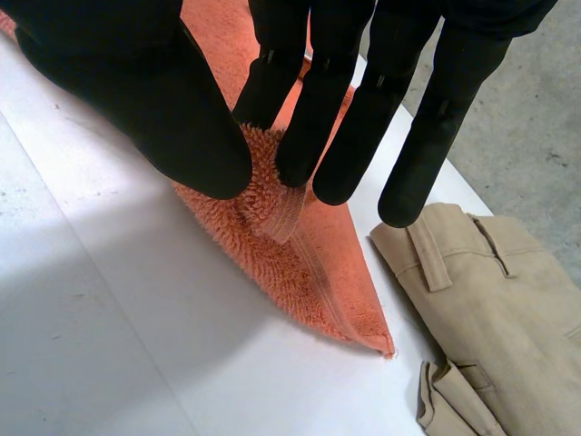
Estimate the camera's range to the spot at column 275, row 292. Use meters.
0.174 meters
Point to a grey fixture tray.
The camera can't see the grey fixture tray from here.
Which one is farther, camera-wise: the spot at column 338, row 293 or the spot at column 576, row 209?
the spot at column 576, row 209
